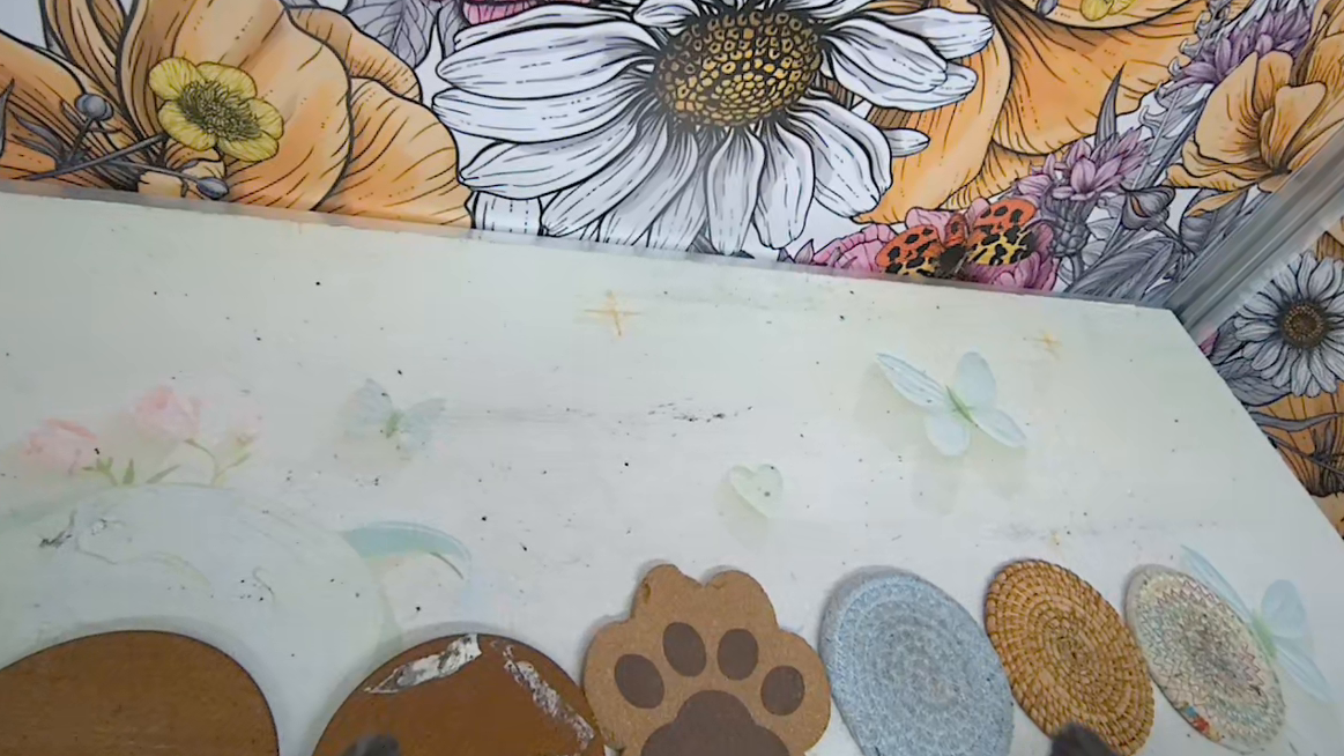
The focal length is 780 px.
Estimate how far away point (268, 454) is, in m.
0.355
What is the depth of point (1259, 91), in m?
0.614
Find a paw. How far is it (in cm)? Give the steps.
Position in the image: (710, 724)
Edges: (597, 720), (829, 711)
Span in the image = √((829 − 597)² + (720 − 711)²) = 232 px
True span ≈ 10.9 cm
Depth = focal length × true span ÷ span in the image = 780 × 10.9 ÷ 232 = 36.6 cm
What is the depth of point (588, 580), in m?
0.372
